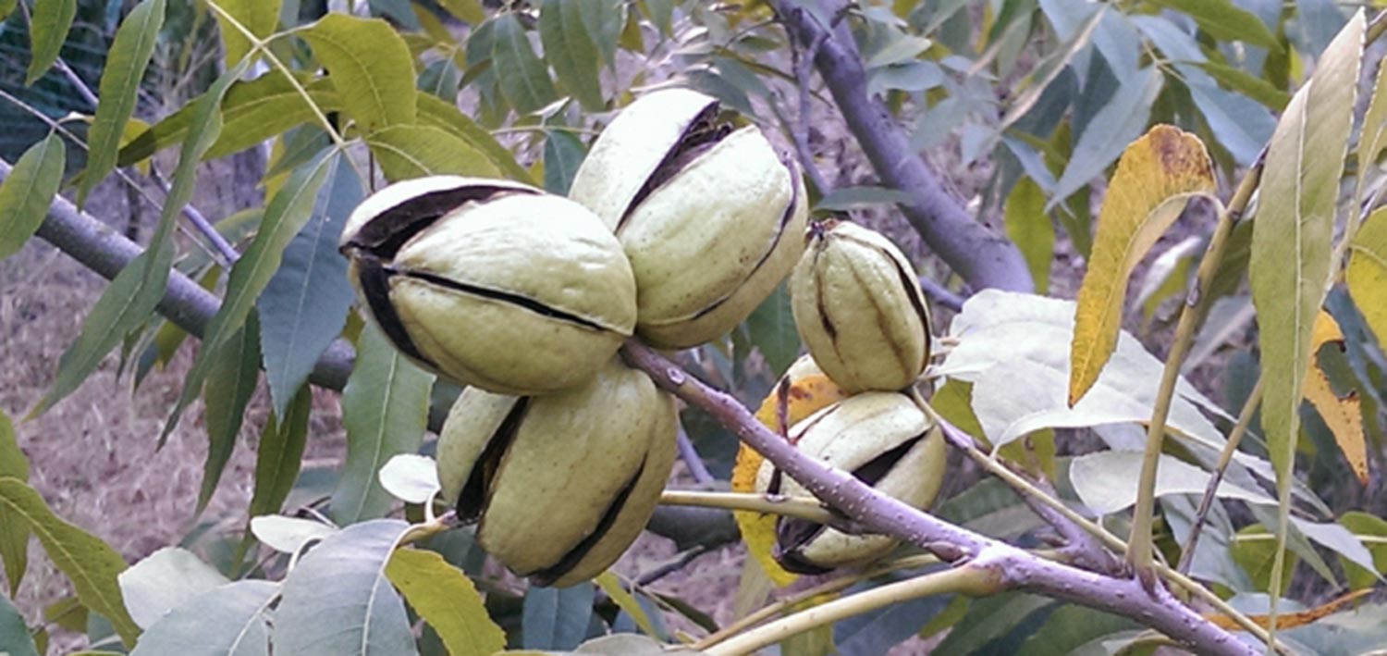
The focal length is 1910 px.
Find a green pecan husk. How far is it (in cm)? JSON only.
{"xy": [491, 282], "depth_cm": 30.5}
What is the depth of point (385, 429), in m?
0.437
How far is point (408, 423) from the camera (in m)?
0.435
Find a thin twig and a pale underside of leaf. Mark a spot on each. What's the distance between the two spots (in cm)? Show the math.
Thin twig: at (1173, 361), depth ≈ 32.5 cm
Pale underside of leaf: at (1300, 233), depth ≈ 26.5 cm
Difference across the image ≈ 1.9 cm
Depth difference = 32.5 - 26.5 = 6.0 cm
Straight-line distance = √(difference across the image² + depth difference²) = √(1.9² + 6.0²) = 6.3 cm
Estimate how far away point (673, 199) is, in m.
0.323
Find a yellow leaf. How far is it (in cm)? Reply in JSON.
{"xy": [1131, 239], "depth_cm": 32.7}
